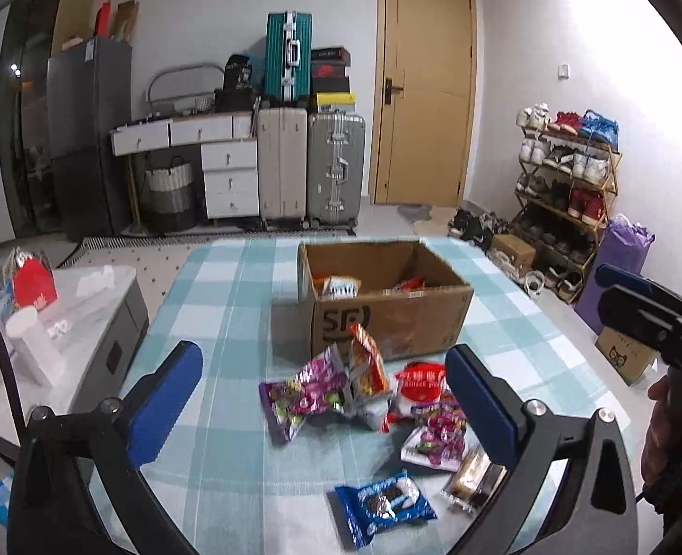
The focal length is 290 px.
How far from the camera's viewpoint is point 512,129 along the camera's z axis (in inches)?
89.35

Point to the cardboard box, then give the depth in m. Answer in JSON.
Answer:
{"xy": [393, 327], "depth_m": 0.453}

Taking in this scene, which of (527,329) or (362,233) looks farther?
(362,233)

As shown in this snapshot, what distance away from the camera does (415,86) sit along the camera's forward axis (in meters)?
2.354

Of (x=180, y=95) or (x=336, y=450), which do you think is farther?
(x=180, y=95)

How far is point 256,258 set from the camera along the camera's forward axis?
0.773m

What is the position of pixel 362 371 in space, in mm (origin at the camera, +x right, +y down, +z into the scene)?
(27, 114, 346)

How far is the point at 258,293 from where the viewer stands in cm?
63.6

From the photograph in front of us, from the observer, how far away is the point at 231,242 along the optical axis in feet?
2.774

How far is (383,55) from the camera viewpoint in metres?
2.139

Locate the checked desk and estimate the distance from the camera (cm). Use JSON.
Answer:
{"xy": [218, 323], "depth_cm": 53.9}

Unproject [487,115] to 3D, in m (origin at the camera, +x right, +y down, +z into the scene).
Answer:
(1.644, -1.735, 2.559)

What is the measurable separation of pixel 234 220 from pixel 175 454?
2.228 m

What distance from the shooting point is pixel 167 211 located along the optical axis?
6.502 ft

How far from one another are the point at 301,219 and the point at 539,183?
79.04 inches

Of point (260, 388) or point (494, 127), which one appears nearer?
point (260, 388)

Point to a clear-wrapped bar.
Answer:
(473, 479)

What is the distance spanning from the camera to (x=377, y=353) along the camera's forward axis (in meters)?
0.366

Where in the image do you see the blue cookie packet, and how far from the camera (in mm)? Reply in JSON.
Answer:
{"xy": [383, 503], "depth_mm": 255}

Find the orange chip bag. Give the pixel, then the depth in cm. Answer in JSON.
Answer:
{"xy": [369, 375], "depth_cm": 33.5}

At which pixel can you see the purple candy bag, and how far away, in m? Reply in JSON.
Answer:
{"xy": [303, 398], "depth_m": 0.366}

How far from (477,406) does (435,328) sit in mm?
407

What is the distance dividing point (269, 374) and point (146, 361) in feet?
0.761
